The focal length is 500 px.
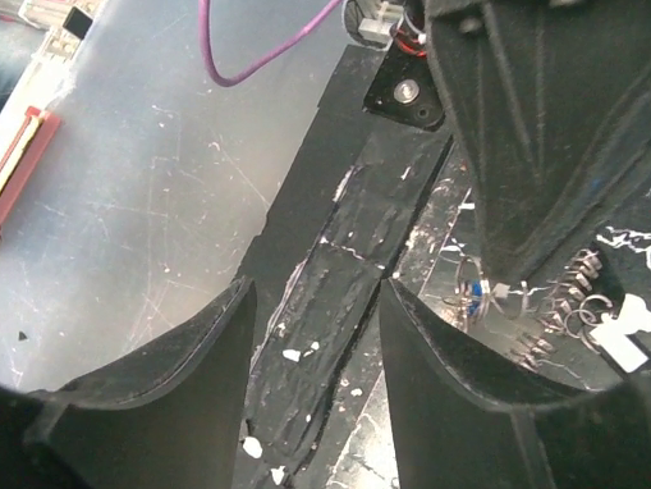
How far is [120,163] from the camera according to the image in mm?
532

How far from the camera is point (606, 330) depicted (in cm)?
30.6

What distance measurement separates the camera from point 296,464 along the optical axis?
374 millimetres

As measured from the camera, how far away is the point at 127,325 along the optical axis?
0.469 metres

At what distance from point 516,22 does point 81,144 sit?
566mm

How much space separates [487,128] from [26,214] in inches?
23.37

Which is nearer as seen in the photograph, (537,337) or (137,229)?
(537,337)

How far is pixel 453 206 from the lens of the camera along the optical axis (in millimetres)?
371

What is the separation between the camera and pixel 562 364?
31.3 centimetres

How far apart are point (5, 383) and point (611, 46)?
1.983 feet

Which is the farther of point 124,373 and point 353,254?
point 353,254

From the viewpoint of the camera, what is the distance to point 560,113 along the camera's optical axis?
114 mm

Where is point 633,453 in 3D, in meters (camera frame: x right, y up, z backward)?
(0.023, -0.015, -0.037)

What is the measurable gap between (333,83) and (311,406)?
27.0 cm

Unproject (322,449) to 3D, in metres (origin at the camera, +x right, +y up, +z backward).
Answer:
(-0.002, -0.148, -0.368)

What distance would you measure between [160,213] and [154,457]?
0.448 meters

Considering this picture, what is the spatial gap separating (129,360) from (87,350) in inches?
17.70

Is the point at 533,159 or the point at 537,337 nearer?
the point at 533,159

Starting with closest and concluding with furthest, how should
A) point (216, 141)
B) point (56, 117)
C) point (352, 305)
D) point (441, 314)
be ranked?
point (441, 314), point (352, 305), point (216, 141), point (56, 117)

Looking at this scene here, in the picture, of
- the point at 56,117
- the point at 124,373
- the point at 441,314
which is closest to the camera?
the point at 124,373

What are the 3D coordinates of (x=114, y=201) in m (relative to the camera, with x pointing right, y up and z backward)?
(-0.221, 0.045, -0.521)

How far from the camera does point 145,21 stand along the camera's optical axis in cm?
57.9

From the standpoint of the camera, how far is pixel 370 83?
1.386ft
